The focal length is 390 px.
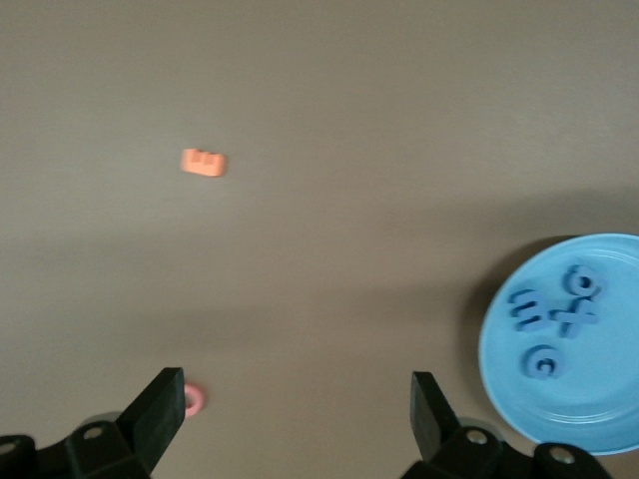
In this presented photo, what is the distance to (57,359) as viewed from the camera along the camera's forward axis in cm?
38.7

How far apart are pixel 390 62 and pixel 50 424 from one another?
488 mm

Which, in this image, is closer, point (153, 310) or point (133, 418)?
point (133, 418)

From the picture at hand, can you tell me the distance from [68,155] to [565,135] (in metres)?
0.443

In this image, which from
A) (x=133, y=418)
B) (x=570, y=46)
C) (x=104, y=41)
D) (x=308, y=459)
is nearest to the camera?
(x=133, y=418)

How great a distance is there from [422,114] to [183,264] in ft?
0.840

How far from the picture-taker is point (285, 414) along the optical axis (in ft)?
1.246

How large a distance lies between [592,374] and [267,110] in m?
0.379

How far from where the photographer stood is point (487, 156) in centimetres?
33.3

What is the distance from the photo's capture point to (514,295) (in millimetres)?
339

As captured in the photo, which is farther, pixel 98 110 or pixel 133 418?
pixel 98 110

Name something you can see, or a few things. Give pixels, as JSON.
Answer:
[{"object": "small pink ring", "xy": [194, 400]}]

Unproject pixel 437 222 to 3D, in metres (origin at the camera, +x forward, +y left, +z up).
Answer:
(0.344, -0.102, 0.019)

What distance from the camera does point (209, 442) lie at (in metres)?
0.389

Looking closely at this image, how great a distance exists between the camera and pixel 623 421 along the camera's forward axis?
13.64 inches

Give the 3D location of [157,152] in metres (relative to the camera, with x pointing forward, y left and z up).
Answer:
(0.350, 0.150, 0.083)

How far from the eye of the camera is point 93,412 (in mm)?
393

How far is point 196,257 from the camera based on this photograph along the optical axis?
0.362m
